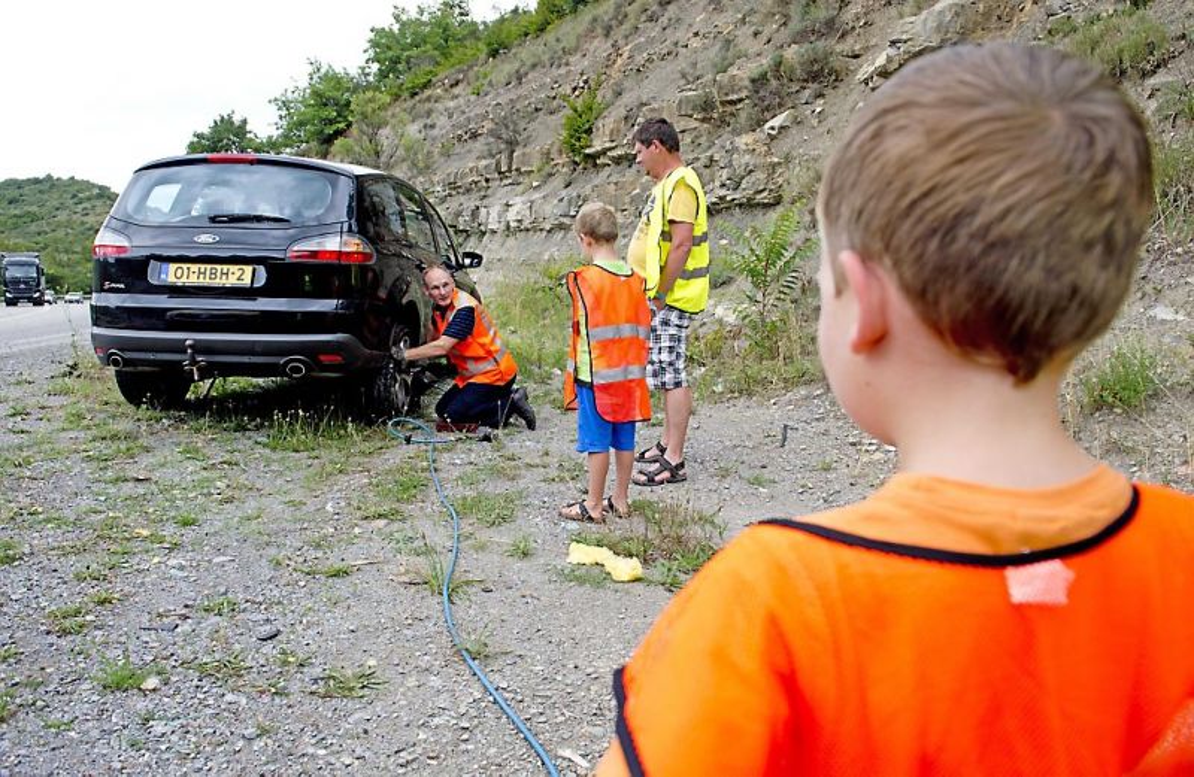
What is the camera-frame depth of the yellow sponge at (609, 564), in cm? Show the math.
Opposite edges: (568, 549), (644, 575)
True span parallel to the image plane ≈ 36.8 cm
Apparent span = √((644 - 568)² + (575 - 549)²) = 80 px
Focal length ≈ 950 px
Distance from the camera = focal length · true span / apparent span = 950 · 36.8 / 80 = 437.0 cm
